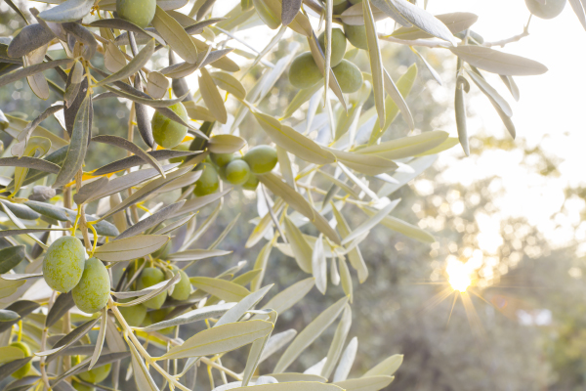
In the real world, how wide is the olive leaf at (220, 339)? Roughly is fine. 1 centimeter.
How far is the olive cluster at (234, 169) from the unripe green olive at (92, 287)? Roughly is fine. 12 centimeters.
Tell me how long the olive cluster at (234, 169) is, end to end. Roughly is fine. 5 centimeters.
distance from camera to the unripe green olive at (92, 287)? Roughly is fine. 21 centimeters.
